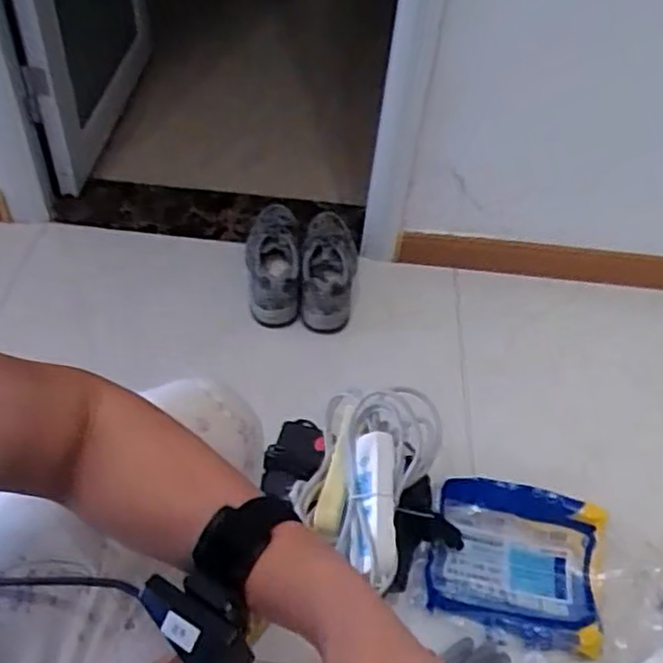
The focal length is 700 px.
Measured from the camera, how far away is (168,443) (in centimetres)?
40.6

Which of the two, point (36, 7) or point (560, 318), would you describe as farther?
point (560, 318)

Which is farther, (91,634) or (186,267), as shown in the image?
(186,267)

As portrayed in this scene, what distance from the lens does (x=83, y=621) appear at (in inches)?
18.32

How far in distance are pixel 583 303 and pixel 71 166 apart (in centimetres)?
105.8

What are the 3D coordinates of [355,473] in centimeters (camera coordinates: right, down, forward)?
(3.0, 17.8, 87.3)

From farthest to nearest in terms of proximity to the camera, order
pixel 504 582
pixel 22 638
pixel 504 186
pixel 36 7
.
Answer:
1. pixel 504 186
2. pixel 36 7
3. pixel 504 582
4. pixel 22 638

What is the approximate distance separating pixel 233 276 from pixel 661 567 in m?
0.825

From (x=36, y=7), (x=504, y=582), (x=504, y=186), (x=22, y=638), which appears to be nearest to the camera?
(x=22, y=638)

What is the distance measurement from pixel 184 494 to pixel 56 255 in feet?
3.556

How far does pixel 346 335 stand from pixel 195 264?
31.4 centimetres

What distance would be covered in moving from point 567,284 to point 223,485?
1.149 m

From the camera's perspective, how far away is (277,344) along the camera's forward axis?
1228mm

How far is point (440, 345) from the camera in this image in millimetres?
1300

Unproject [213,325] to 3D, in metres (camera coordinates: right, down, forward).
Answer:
(-0.210, -0.010, 1.242)

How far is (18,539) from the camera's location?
0.469 m

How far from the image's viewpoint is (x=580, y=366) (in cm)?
127.5

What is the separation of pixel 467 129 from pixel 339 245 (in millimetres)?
321

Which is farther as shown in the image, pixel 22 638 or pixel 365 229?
pixel 365 229

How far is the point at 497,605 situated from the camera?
0.934 metres

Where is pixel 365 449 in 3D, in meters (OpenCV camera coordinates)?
(0.043, 0.149, 0.882)

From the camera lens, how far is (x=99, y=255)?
1.355 metres

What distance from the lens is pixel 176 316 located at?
1.280m
